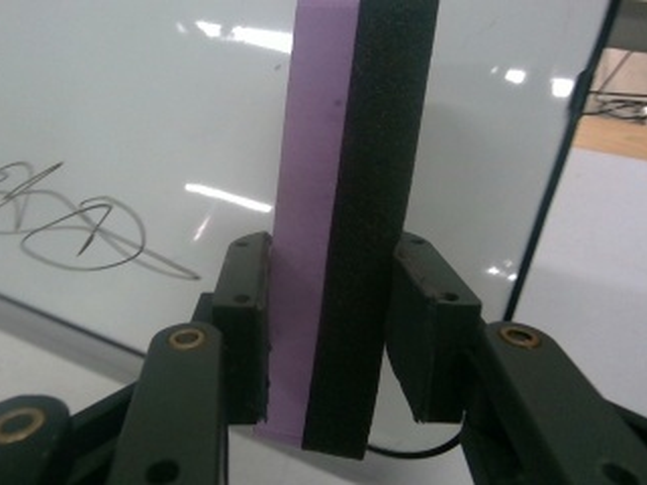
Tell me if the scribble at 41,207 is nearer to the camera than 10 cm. No.
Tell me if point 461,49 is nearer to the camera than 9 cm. No.
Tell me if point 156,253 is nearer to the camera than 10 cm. No.
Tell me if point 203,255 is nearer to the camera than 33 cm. Yes.
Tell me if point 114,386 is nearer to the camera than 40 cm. Yes.
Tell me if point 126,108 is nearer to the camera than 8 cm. No.
